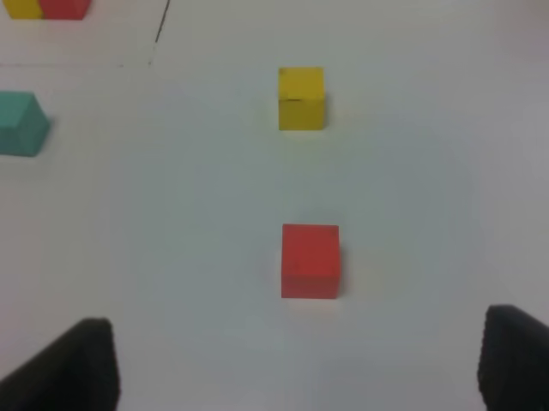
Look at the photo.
how about the red cube at (310, 260), is it farther than 0.2 metres from the camera
Return a boolean.
true
how about the surface at (225, 112), is it farther than 0.33 metres from the camera
Return a boolean.
true
how about the surface at (370, 87), is it farther than 0.3 metres from the camera
Return a boolean.
true
how about the surface at (47, 333), is it farther than 0.5 metres from the camera
Return a boolean.
false
how about the surface at (190, 354), is it farther than 0.7 metres from the camera
Return a boolean.
false
how about the yellow cube at (300, 98), is it farther than 0.8 metres from the camera
Return a boolean.
false
